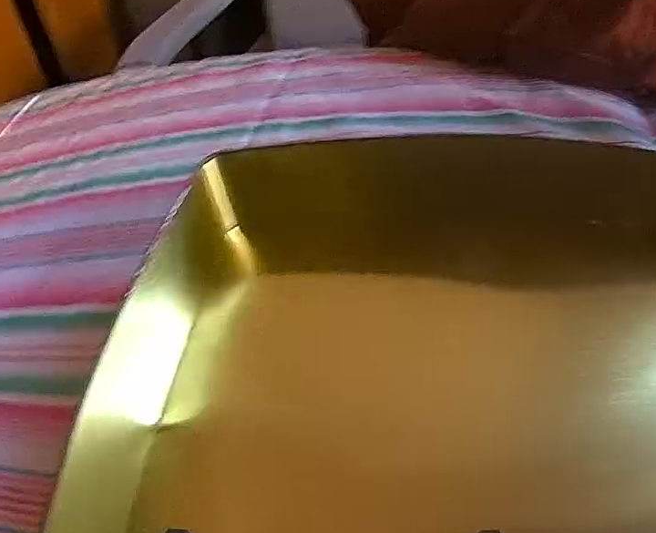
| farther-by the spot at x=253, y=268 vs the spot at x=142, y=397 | 2.4 in |
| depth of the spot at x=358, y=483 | 7.3 in |
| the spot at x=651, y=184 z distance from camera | 9.5 in |
